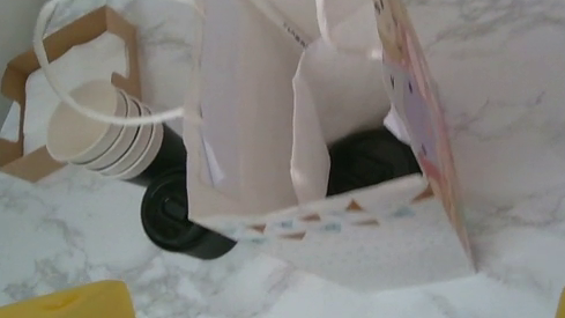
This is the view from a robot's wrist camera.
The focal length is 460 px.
What's the approach distance from the fingertips to the black-lidded takeout coffee cup seen at (x=368, y=162)? Measure in cm.
Answer: 22.5 cm.
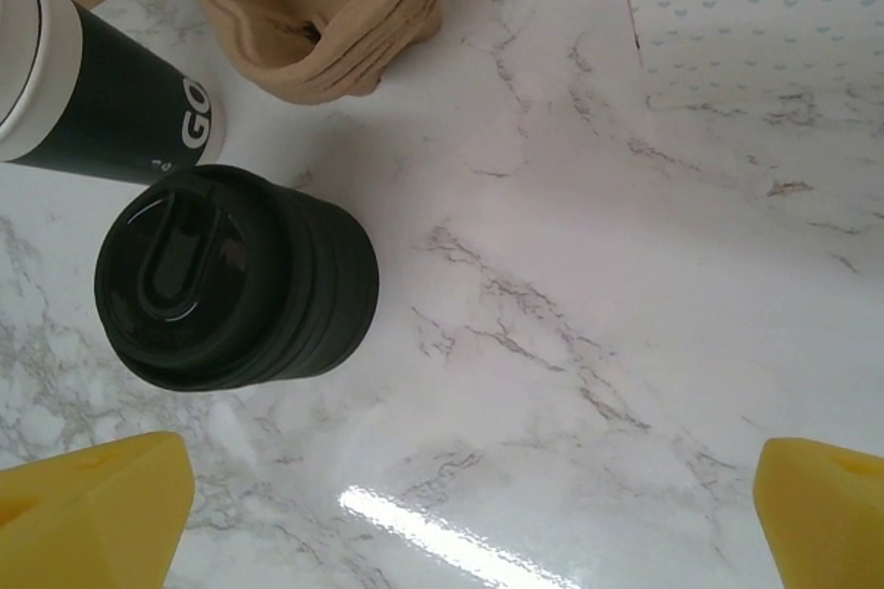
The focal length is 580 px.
What's the approach distance from the fingertips to the lids seen at (x=221, y=281)? Measure in cm.
Answer: 11.4 cm.
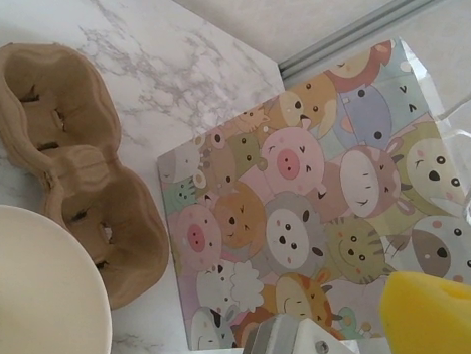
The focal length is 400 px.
What's the approach distance from the fingertips to the cardboard cup carrier seen at (x=71, y=178)? Measure in cm.
Answer: 18.4 cm.
